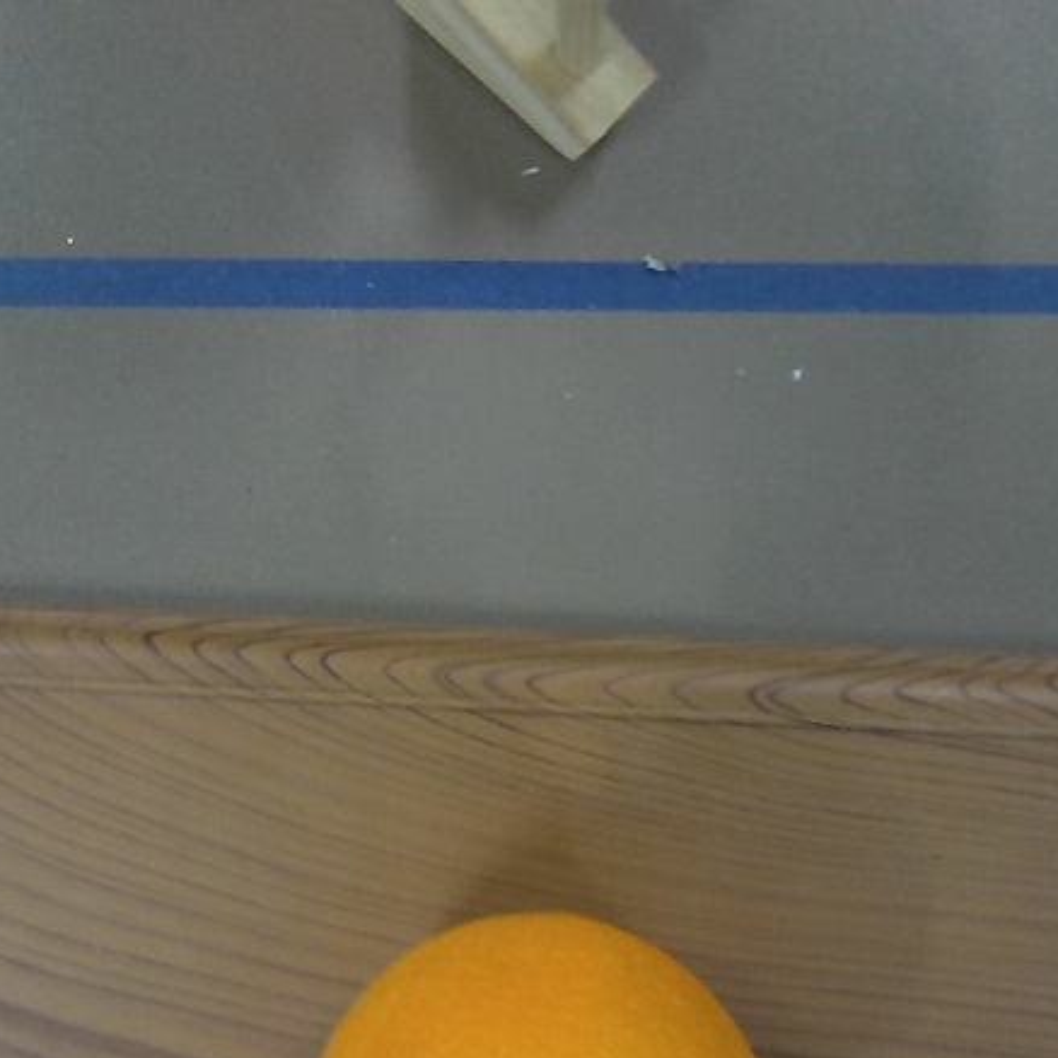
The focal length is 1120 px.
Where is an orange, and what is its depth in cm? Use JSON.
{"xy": [527, 1037], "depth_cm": 15.8}
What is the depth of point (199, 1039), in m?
0.212
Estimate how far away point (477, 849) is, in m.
0.212
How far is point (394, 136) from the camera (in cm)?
23.0
